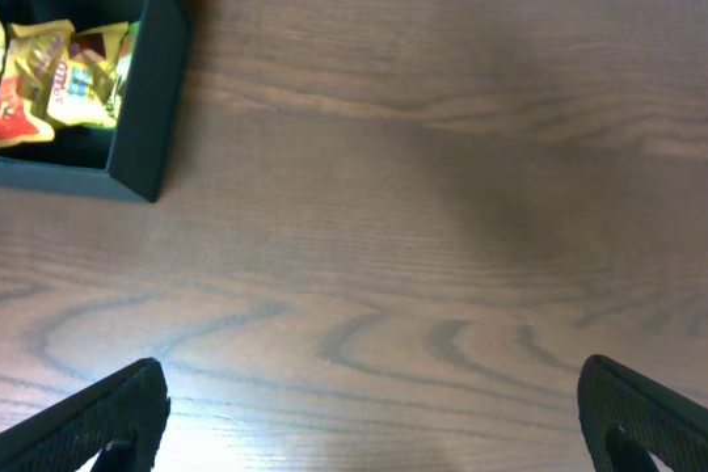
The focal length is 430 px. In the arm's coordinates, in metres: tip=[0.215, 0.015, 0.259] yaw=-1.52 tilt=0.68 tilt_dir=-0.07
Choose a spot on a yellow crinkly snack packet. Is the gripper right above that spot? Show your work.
Yellow crinkly snack packet: pixel (85, 71)
Spot straight below the gripper: (336, 354)
Error right in the picture ~ -0.215 m
Error up in the picture ~ 0.227 m
Picture right, in the arm's axes = (cos(yaw), sin(yaw)) = (cos(-1.52), sin(-1.52)) = (0.051, -0.999)
Picture up, in the arm's axes = (-sin(yaw), cos(yaw)) = (0.999, 0.051)
Move = error right * picture right + error up * picture up = -0.215 * (0.051, -0.999) + 0.227 * (0.999, 0.051) = (0.216, 0.226) m
Goal = tip + move = (0.215, 0.015) + (0.216, 0.226) = (0.431, 0.241) m
Distance to move = sqrt(0.216**2 + 0.226**2) = 0.313 m
Lined up (within 0.02 m)? 0.313 >= 0.02, so no
